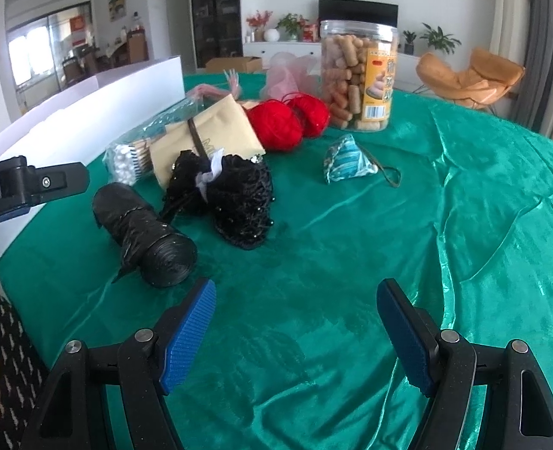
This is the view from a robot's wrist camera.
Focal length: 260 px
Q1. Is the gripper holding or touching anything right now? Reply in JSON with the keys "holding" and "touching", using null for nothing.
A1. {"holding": null, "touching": null}

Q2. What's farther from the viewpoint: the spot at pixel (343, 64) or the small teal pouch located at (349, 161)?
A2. I'd go with the spot at pixel (343, 64).

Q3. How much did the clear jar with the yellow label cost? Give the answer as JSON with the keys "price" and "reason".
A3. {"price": null, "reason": "I can't tell what the jar cost from the photo."}

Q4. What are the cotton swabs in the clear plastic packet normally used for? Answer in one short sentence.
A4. They are normally used for gentle cleaning or for dabbing on things like makeup or ointment.

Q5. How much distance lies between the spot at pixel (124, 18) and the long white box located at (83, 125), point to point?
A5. Just about 494.4 centimetres.

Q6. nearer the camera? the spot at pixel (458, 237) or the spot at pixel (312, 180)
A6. The nearer one is the spot at pixel (458, 237).

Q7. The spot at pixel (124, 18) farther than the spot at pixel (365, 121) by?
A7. 262.3 centimetres behind.

